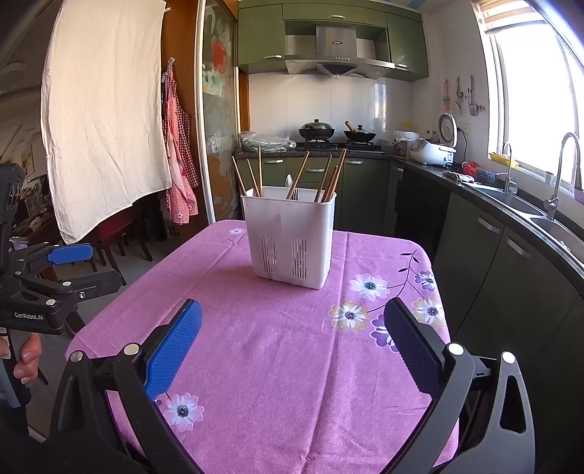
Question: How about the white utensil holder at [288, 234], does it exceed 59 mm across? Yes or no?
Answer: Yes

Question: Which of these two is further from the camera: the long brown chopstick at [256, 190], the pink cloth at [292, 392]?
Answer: The long brown chopstick

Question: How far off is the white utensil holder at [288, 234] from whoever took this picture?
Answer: 344 mm

